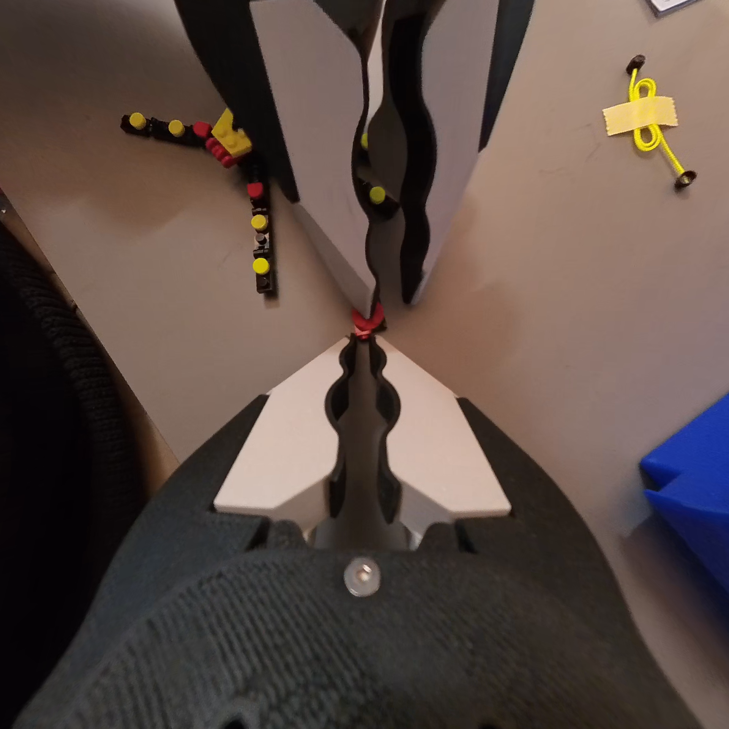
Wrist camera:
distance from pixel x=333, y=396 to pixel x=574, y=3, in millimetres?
251 millimetres
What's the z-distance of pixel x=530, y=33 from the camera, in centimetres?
16.7 centimetres
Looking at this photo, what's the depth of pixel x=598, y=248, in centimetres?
15.4 centimetres
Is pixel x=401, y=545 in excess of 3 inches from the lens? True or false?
true
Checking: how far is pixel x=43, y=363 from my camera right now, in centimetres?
16.4 centimetres
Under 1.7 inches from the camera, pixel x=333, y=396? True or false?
false
